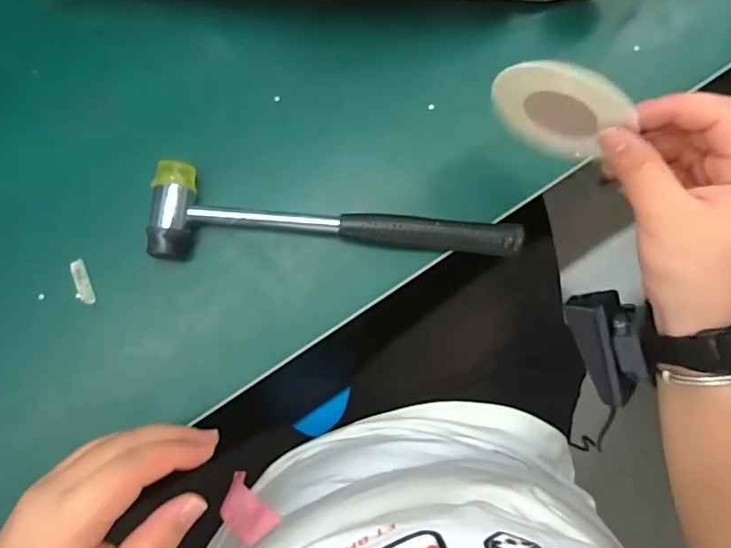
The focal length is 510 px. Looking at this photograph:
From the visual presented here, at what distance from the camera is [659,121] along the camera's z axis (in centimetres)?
28.8

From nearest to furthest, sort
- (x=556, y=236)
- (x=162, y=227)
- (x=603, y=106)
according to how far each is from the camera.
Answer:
1. (x=603, y=106)
2. (x=162, y=227)
3. (x=556, y=236)

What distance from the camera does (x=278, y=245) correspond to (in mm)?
378

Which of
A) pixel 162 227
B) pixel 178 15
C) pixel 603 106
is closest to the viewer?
pixel 603 106

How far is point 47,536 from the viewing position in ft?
0.729

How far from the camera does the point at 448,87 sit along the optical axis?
17.07 inches

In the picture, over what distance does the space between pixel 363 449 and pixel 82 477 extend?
25.7cm

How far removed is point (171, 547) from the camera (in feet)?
0.838

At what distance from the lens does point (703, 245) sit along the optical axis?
28.0cm

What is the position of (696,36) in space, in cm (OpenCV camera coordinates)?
(25.4, -18.3, 41.1)

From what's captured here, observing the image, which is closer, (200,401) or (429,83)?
(200,401)

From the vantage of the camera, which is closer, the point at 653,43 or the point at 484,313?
the point at 653,43

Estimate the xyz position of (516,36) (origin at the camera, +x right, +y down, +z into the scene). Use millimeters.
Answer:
(120, -191, 418)

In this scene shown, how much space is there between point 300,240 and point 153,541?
21.5 cm

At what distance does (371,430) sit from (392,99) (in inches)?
11.65

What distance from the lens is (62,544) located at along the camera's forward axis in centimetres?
22.1

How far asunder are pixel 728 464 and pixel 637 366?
9.5cm

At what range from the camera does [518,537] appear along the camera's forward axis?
0.896 ft

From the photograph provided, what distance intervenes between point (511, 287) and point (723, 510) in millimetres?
228

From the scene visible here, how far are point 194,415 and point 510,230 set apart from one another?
0.873 feet

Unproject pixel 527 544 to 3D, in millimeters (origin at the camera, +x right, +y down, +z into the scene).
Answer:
(82, 139, 268)

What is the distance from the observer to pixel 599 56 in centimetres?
41.0

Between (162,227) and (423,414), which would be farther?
(423,414)
